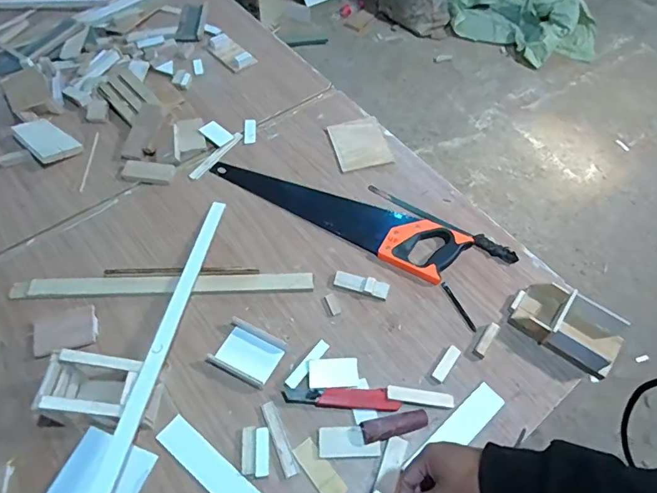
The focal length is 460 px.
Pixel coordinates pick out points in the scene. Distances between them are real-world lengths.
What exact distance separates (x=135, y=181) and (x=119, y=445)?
1.733ft

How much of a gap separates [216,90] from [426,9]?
1.919 metres

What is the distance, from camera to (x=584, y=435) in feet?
4.635

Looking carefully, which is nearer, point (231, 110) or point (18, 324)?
point (18, 324)

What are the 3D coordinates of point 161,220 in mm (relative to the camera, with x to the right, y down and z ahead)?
(-320, -50, 894)

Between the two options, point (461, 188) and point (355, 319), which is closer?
point (355, 319)

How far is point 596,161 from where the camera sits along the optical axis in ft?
6.604

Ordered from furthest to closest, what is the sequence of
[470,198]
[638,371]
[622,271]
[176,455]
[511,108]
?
[511,108] → [470,198] → [622,271] → [638,371] → [176,455]

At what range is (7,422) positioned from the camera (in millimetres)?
686

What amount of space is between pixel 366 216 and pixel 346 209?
0.140 feet

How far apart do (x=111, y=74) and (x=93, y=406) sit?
2.611 feet

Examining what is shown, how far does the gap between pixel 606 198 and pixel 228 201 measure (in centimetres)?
166.9

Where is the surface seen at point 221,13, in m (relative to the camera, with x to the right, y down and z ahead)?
(-0.290, -0.636, 1.259)

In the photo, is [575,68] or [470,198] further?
[575,68]

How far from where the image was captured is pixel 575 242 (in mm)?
1759

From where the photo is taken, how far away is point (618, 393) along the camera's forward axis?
144.6cm

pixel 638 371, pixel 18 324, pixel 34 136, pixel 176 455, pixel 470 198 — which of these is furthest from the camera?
pixel 470 198

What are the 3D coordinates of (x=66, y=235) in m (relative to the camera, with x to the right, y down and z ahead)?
(-0.486, -0.020, 0.867)

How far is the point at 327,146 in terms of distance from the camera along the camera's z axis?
99.0 centimetres

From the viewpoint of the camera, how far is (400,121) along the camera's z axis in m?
2.169

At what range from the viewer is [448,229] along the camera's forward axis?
2.790ft

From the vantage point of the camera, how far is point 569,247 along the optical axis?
1.752m

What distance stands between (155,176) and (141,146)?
0.096 metres
